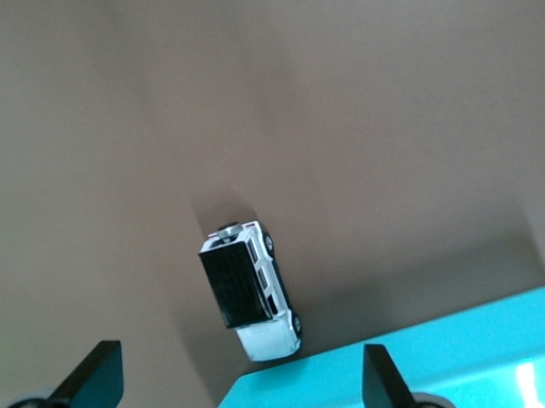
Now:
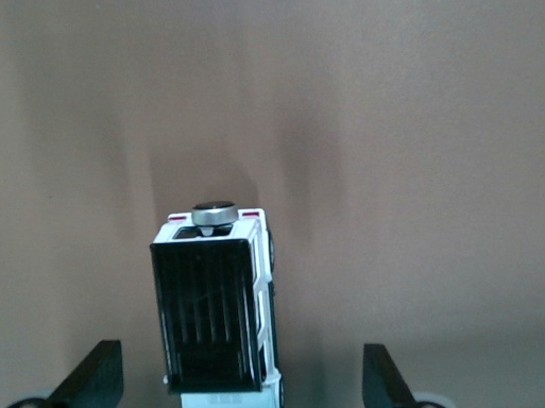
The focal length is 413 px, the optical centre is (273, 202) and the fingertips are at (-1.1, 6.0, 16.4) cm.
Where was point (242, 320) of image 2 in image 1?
[252, 283]
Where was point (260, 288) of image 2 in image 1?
[262, 264]
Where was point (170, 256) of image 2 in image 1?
[208, 257]
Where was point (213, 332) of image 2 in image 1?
[239, 291]
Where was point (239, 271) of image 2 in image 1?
[244, 258]
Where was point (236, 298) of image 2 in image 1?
[246, 272]
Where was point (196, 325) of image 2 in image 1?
[230, 290]
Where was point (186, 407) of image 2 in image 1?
[241, 337]
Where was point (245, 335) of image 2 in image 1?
[256, 291]
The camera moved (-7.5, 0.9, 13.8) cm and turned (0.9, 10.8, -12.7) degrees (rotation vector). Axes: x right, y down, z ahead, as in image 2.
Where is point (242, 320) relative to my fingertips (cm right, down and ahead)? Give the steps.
In image 1: (252, 283)
Lens distortion: small
Corrected for the turn = (252, 283) rotated by (-0.9, -10.8, 12.7) degrees = (154, 277)
Shift in x = 154 - 242 = -88 px
Pixels from centre = 154 - 273 = -119 px
Depth = (focal length · move right - pixels from centre · move ahead) / shift = (413 · (-7.5) - (-119) · 13.8) / (-88) = (-3097.5 - (-1642.2)) / (-88) = -1455.3 / (-88) = 16.5 cm
Right of the camera = (x - centre x) · depth / focal length = (242 - 273) · 16.5 / 413 = -1.2 cm
Down from the camera = (y - centre y) · depth / focal length = (320 - 202) · 16.5 / 413 = 4.7 cm
From the fingertips = (right, down, depth) - fingertips = (-1.2, 4.7, 16.5) - (-1.1, 6.0, 16.4) = (-0.1, -1.3, 0.1) cm
Is that point where the fingertips would close? maybe
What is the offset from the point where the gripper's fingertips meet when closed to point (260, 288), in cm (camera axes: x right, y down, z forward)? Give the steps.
In image 1: (262, 264)
Lens distortion: small
Corrected for the turn = (262, 264) rotated by (-0.9, -10.8, 12.7) degrees = (169, 260)
Shift in x = 169 - 260 = -91 px
Pixels from centre = 169 - 273 = -104 px
Depth = (focal length · move right - pixels from centre · move ahead) / shift = (413 · (-7.5) - (-104) · 13.8) / (-91) = (-3097.5 - (-1435.2)) / (-91) = -1662.3 / (-91) = 18.3 cm
Right of the camera = (x - centre x) · depth / focal length = (260 - 273) · 18.3 / 413 = -0.6 cm
Down from the camera = (y - centre y) · depth / focal length = (288 - 202) · 18.3 / 413 = 3.8 cm
From the fingertips = (right, down, depth) - fingertips = (-0.6, 3.8, 18.3) - (-1.1, 6.0, 16.4) = (0.5, -2.2, 1.9) cm
Is that point where the fingertips would close? no
